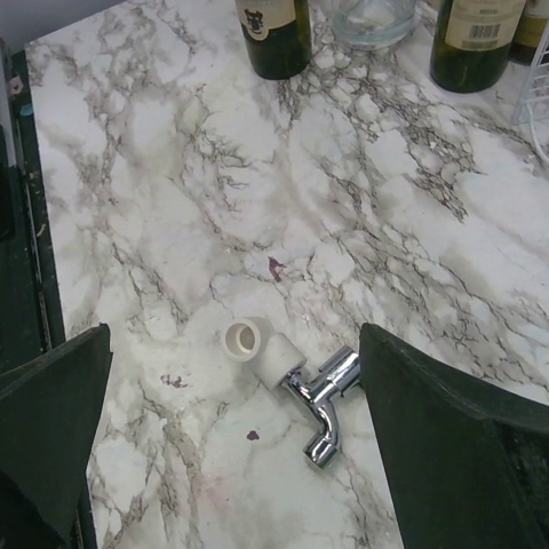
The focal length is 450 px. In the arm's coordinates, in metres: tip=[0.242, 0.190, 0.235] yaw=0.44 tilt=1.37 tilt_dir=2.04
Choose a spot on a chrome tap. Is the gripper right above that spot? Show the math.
Chrome tap: at (336, 376)
Spot straight below the gripper: (296, 439)
Error right in the image ≈ 0.036 m
Error up in the image ≈ 0.038 m
Image right, in the arm's axes = (cos(yaw), sin(yaw)) = (cos(0.44), sin(0.44)) = (0.905, 0.426)
Image up, in the arm's axes = (-sin(yaw), cos(yaw)) = (-0.426, 0.905)
Move = error right * image right + error up * image up = 0.036 * (0.905, 0.426) + 0.038 * (-0.426, 0.905) = (0.016, 0.050) m
Goal = tip + move = (0.242, 0.190) + (0.016, 0.050) = (0.258, 0.240) m
Length of the move = sqrt(0.016^2 + 0.050^2) = 0.052 m
Lined up (within 0.02 m)? 0.052 >= 0.02, so no
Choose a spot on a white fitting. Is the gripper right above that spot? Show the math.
White fitting: at (251, 342)
Spot straight below the gripper: (296, 439)
Error right in the image ≈ -0.027 m
Error up in the image ≈ 0.066 m
Image right, in the arm's axes = (cos(yaw), sin(yaw)) = (cos(0.44), sin(0.44)) = (0.905, 0.426)
Image up, in the arm's axes = (-sin(yaw), cos(yaw)) = (-0.426, 0.905)
Move = error right * image right + error up * image up = -0.027 * (0.905, 0.426) + 0.066 * (-0.426, 0.905) = (-0.053, 0.048) m
Goal = tip + move = (0.242, 0.190) + (-0.053, 0.048) = (0.189, 0.238) m
Length of the move = sqrt((-0.053)^2 + 0.048^2) = 0.072 m
Lined up (within 0.02 m)? 0.072 >= 0.02, so no
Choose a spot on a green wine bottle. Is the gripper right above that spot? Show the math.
Green wine bottle: at (276, 25)
Spot straight below the gripper: (296, 439)
Error right in the image ≈ 0.011 m (measured parallel to the ground, though from here the point appears left of the landing spot)
Error up in the image ≈ 0.389 m
Image right, in the arm's axes = (cos(yaw), sin(yaw)) = (cos(0.44), sin(0.44)) = (0.905, 0.426)
Image up, in the arm's axes = (-sin(yaw), cos(yaw)) = (-0.426, 0.905)
Move = error right * image right + error up * image up = 0.011 * (0.905, 0.426) + 0.389 * (-0.426, 0.905) = (-0.156, 0.357) m
Goal = tip + move = (0.242, 0.190) + (-0.156, 0.357) = (0.086, 0.547) m
Length of the move = sqrt((-0.156)^2 + 0.357^2) = 0.390 m
Lined up (within 0.02 m)? 0.390 >= 0.02, so no
